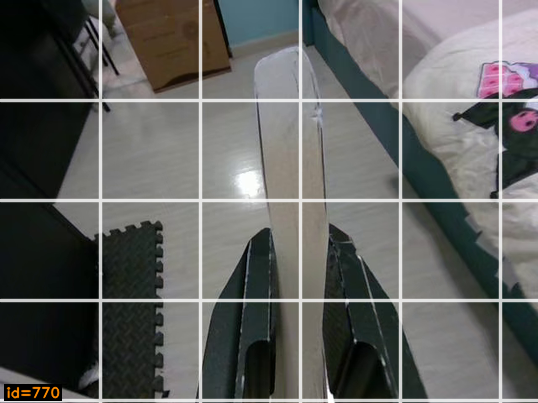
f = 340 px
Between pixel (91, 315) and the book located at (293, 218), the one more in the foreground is the book located at (293, 218).
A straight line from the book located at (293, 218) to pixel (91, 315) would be 1017 millimeters long.
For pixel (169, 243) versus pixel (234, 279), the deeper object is pixel (169, 243).
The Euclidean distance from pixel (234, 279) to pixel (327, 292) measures 22 millimeters.
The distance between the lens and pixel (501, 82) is 582 millimeters.
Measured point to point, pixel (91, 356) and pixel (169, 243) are 348 millimeters apart.
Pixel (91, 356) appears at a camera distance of 859 millimeters.
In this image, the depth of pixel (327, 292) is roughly 81 millimeters.
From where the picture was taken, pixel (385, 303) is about 72 millimeters away.
